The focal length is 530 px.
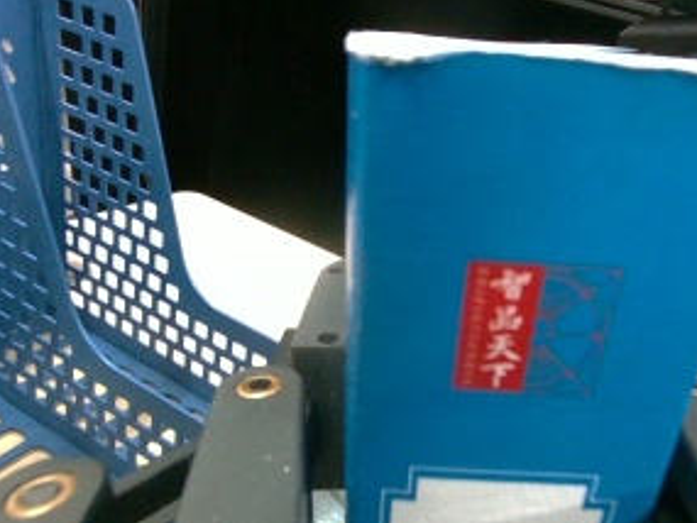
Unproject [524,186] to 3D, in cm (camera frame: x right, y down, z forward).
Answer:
(1.7, -0.7, 4.8)

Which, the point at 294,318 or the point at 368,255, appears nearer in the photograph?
the point at 368,255

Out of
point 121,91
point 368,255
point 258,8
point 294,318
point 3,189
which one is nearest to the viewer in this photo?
point 368,255

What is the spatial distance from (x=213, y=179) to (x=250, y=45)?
407 mm

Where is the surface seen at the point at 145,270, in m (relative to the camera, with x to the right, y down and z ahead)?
(-0.144, 0.006, 0.393)

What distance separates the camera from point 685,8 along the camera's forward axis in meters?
0.202

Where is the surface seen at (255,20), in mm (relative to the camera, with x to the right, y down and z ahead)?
(-232, -613, 1371)

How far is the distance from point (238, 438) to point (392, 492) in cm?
2.0

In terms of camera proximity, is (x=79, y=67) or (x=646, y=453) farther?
(x=79, y=67)

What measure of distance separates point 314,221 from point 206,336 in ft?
3.569

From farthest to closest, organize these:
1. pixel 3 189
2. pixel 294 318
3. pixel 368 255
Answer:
pixel 294 318 > pixel 3 189 > pixel 368 255

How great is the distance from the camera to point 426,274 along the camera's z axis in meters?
0.053

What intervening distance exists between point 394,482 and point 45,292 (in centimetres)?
30.6

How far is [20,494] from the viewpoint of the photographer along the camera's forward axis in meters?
0.060

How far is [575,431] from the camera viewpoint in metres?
0.058

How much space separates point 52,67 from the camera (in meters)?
0.374

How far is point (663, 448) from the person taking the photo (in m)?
0.057

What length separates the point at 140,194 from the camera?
37.3 cm

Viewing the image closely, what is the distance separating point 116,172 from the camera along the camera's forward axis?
0.380 metres

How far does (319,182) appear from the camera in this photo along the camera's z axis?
140.8 cm

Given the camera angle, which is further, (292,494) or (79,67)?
(79,67)

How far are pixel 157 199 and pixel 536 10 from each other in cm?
93.7

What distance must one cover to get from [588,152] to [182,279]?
35.8 cm
